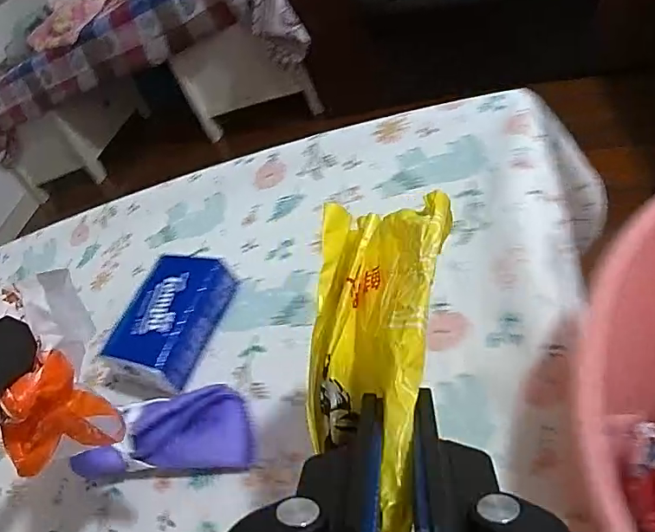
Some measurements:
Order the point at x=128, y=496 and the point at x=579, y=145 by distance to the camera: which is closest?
point at x=128, y=496
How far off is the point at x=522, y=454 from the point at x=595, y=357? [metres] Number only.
0.047
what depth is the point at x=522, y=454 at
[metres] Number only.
0.171
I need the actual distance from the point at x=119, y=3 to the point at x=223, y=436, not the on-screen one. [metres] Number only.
1.479
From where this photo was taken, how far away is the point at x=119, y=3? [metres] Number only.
1.311
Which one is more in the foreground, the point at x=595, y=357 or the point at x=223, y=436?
point at x=595, y=357
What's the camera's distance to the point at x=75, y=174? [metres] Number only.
1.955
